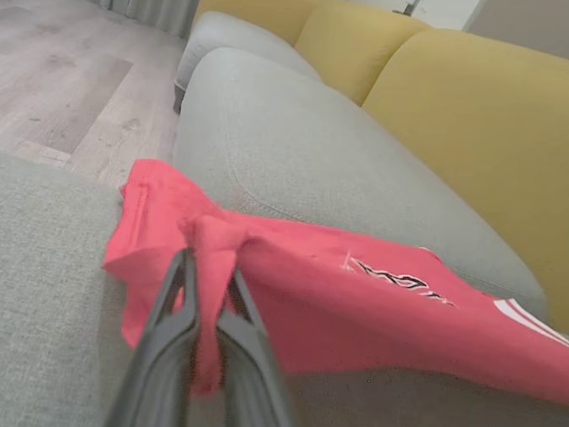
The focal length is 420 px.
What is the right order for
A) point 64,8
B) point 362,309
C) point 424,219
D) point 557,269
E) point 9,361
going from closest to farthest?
1. point 362,309
2. point 9,361
3. point 424,219
4. point 557,269
5. point 64,8

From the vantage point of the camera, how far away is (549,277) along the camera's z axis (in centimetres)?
76.1

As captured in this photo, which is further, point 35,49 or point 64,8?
point 64,8

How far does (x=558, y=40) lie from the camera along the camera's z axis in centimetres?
132.8

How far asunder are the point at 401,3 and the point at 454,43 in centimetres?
116.1

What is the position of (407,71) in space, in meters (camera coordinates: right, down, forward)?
(0.379, -0.446, 1.412)

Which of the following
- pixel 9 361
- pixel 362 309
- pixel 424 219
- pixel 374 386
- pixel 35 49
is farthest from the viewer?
pixel 35 49

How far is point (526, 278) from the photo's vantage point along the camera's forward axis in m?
0.691

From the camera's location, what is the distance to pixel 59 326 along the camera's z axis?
6.86 inches

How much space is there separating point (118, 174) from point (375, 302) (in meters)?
1.041

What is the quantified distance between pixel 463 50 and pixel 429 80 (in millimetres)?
109

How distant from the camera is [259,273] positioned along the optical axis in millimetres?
115

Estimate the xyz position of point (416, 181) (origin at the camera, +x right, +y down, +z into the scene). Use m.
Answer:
(0.228, -0.055, 0.792)

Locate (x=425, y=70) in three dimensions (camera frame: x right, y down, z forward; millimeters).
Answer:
(403, -416, 1318)

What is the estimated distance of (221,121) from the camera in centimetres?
73.3

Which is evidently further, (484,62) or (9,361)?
(484,62)

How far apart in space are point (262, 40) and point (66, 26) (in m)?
1.093

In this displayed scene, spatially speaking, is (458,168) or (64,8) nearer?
(458,168)

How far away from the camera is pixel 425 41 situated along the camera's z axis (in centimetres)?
140.5

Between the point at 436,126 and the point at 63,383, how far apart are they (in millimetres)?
1167

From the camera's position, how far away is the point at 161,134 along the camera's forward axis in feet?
4.666

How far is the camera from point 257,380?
68mm

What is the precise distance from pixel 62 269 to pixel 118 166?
96.2 centimetres
